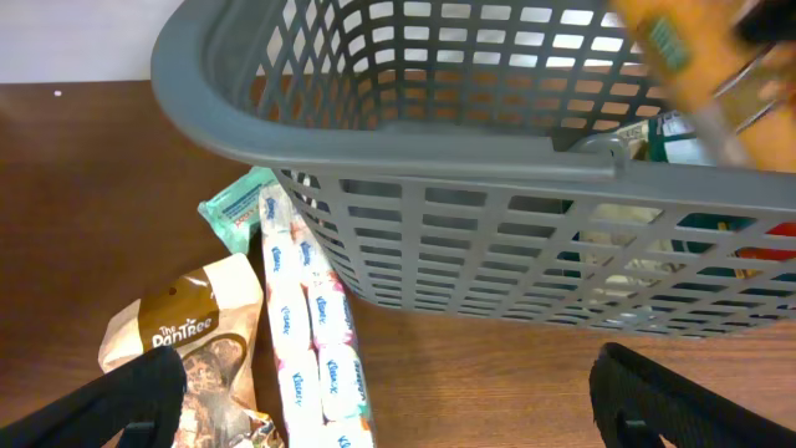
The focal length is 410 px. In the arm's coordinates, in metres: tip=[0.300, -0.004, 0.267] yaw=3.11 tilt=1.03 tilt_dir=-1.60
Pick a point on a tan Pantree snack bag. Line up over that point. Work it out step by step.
Tan Pantree snack bag: pixel (197, 317)
Where the gripper would land: below the image
Offset right in the image ≈ -0.180 m
Offset up in the image ≈ 0.101 m
Image right, in the arm's axes = (cos(yaw), sin(yaw)) = (cos(3.11), sin(3.11)) = (-1.000, 0.032)
Image up, in the arm's axes = (-sin(yaw), cos(yaw)) = (-0.032, -1.000)
Move = offset right × image right + offset up × image up = -0.180 × (-1.000, 0.032) + 0.101 × (-0.032, -1.000) = (0.177, -0.107) m
Target = tip + move = (0.300, -0.004) + (0.177, -0.107) = (0.477, -0.111) m
Length of the move = √(0.177² + (-0.107)²) = 0.207 m
Already lined up (within 0.02 m)? 0.207 ≥ 0.02, so no
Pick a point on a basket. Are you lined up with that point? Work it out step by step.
Basket: pixel (418, 112)
Where the gripper would land: below the image
Offset right in the image ≈ 0.021 m
Offset up in the image ≈ 0.342 m
Image right, in the arm's axes = (cos(yaw), sin(yaw)) = (cos(3.11), sin(3.11)) = (-1.000, 0.032)
Image up, in the arm's axes = (-sin(yaw), cos(yaw)) = (-0.032, -1.000)
Move = offset right × image right + offset up × image up = 0.021 × (-1.000, 0.032) + 0.342 × (-0.032, -1.000) = (-0.032, -0.341) m
Target = tip + move = (0.300, -0.004) + (-0.032, -0.341) = (0.268, -0.345) m
Length of the move = √((-0.032)² + (-0.341)²) = 0.342 m
Lined up (within 0.02 m)? 0.342 ≥ 0.02, so no
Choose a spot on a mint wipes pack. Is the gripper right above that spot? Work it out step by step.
Mint wipes pack: pixel (230, 213)
Where the gripper would land: below the image
Offset right in the image ≈ -0.172 m
Offset up in the image ≈ 0.209 m
Image right, in the arm's axes = (cos(yaw), sin(yaw)) = (cos(3.11), sin(3.11)) = (-1.000, 0.032)
Image up, in the arm's axes = (-sin(yaw), cos(yaw)) = (-0.032, -1.000)
Move = offset right × image right + offset up × image up = -0.172 × (-1.000, 0.032) + 0.209 × (-0.032, -1.000) = (0.165, -0.215) m
Target = tip + move = (0.300, -0.004) + (0.165, -0.215) = (0.465, -0.219) m
Length of the move = √(0.165² + (-0.215)²) = 0.271 m
Lined up (within 0.02 m)? 0.271 ≥ 0.02, so no
